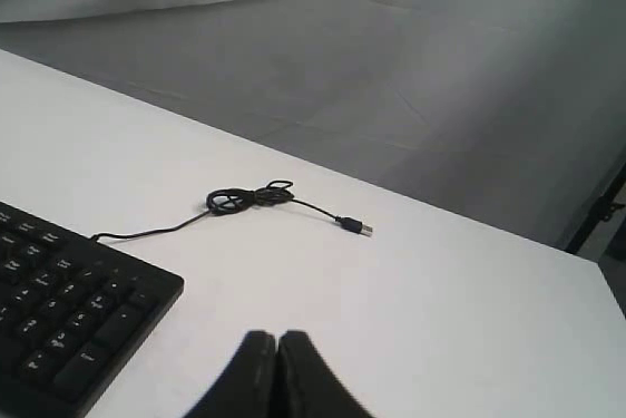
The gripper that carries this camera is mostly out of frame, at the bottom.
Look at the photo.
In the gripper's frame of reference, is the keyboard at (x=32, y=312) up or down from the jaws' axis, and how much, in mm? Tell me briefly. You'd move 79 mm down.
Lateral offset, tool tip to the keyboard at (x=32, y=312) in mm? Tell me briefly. 140 mm left, roughly.
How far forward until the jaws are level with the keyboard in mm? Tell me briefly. 195 mm from the fingertips.
